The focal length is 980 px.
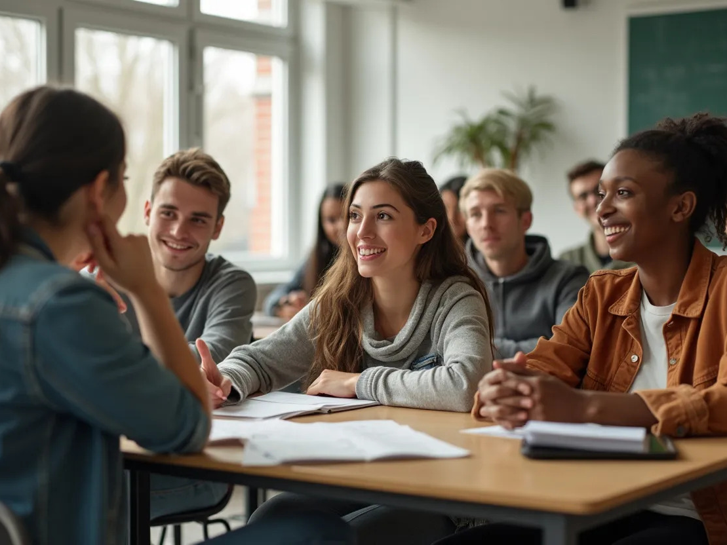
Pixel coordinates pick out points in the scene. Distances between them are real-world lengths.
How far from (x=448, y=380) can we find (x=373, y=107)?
15.6 ft

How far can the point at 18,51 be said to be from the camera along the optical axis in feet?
15.6

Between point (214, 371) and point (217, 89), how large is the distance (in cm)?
403

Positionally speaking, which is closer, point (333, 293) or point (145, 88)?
point (333, 293)

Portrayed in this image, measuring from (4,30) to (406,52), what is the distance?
111 inches

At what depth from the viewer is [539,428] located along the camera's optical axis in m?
1.64

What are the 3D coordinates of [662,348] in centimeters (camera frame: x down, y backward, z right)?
(16, -206, 63)

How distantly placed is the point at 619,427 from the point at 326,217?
3.53 meters

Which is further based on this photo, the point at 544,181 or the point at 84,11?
the point at 544,181

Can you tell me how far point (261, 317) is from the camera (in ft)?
16.0

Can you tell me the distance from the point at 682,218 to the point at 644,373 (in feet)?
1.10

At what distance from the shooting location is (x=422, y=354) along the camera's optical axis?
2390mm

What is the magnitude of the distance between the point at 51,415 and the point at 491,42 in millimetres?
5312

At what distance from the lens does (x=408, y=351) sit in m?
2.36

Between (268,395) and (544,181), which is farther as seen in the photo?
(544,181)

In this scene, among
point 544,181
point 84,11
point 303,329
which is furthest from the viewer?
point 544,181

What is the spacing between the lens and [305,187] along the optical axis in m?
6.65

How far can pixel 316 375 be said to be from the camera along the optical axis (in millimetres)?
2478

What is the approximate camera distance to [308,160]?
6.61m

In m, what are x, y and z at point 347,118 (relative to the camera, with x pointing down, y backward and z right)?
(-1.07, -6.76, -0.11)

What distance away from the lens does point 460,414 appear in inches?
82.1

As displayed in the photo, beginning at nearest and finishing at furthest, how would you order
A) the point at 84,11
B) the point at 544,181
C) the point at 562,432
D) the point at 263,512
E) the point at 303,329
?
the point at 562,432
the point at 263,512
the point at 303,329
the point at 84,11
the point at 544,181

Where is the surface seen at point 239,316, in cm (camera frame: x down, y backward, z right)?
(13, -282, -36)
